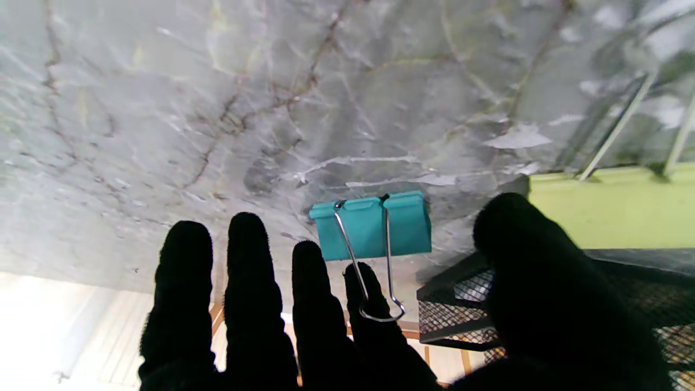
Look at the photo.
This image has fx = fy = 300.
Prompt: Estimate the camera's range to point column 78, row 83. Report lengths in inches. Just the number.
Response: 3.6

Prompt: I'd like to know which is nearer the camera: point column 296, row 163 or point column 588, row 66.
Response: point column 588, row 66

Prompt: Depth reading at point column 279, row 163, in inches? Just the number.
Response: 4.6

Prompt: Tell me how far into the scene point column 670, row 45 sits, measured from the camera. Report lengths in inches. Just the number.
Response: 2.5

Prompt: Is it more than 10 inches from the camera to point column 76, row 206?
Response: no

Prompt: Point column 534, row 163 is how far from the camera, in inches? Just the number.
Response: 4.0

Prompt: What's the spatial distance between point column 670, row 45 and point column 279, row 163, in inches? Just the number.
Response: 4.4

